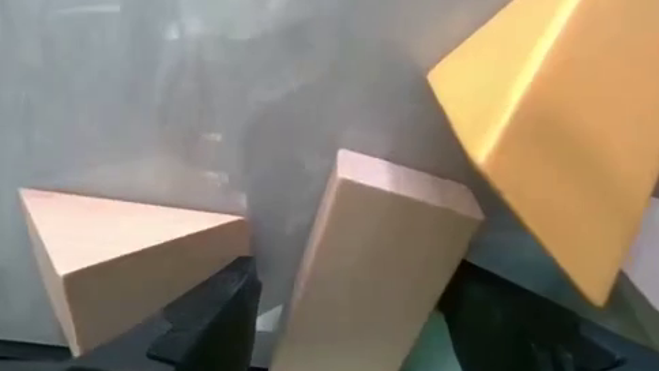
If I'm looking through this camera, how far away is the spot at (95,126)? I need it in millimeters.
91
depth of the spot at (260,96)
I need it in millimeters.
86
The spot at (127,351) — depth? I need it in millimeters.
59
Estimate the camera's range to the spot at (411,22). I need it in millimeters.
79
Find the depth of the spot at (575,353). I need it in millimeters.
62
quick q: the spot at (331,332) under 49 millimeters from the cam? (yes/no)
No.
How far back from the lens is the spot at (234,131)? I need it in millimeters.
90
